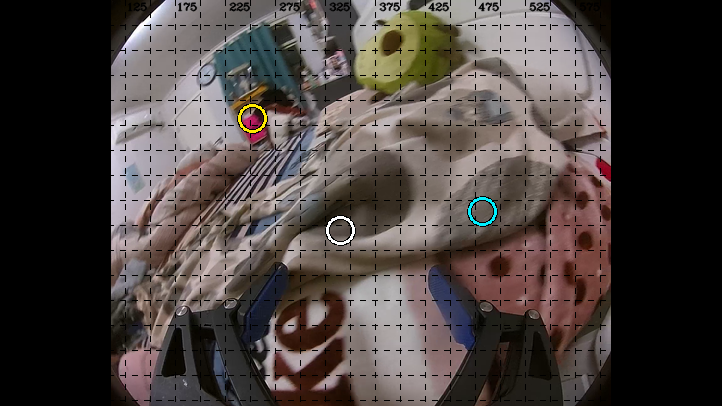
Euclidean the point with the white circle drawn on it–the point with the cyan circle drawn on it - 10.7 cm
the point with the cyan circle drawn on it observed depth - 11.2 cm
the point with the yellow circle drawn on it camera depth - 223.4 cm
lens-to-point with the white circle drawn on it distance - 15.1 cm
